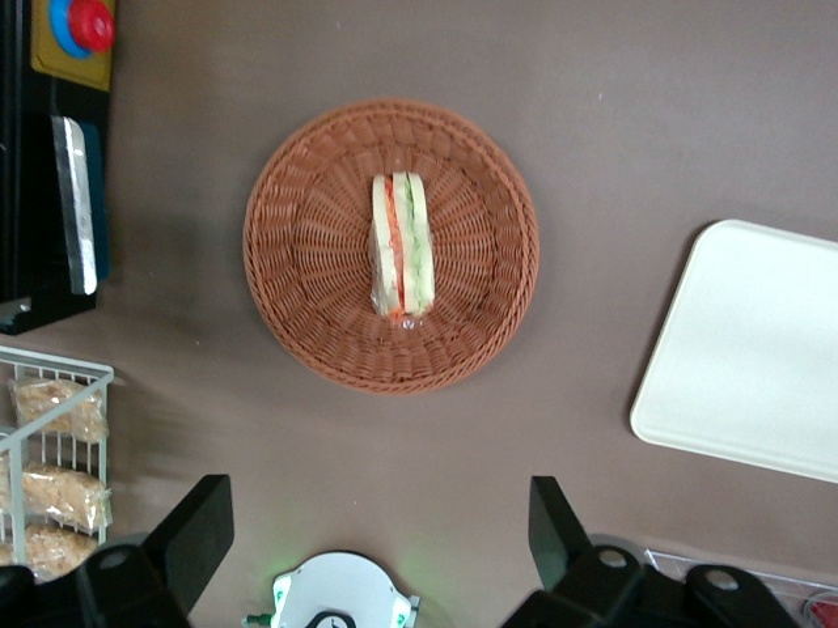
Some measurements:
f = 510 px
Query: If the camera image were flipped horizontally, on which side of the sandwich would the red button at (88, 25) appear, left or right?
Result: right
Query: In the camera's image, would moving the red button at (88, 25) straight to the right head it toward the sandwich?
Result: yes
Query: Could a hand that only just wraps around the round reddish-brown basket at (309, 208) manage to wrap around the sandwich?
Result: yes
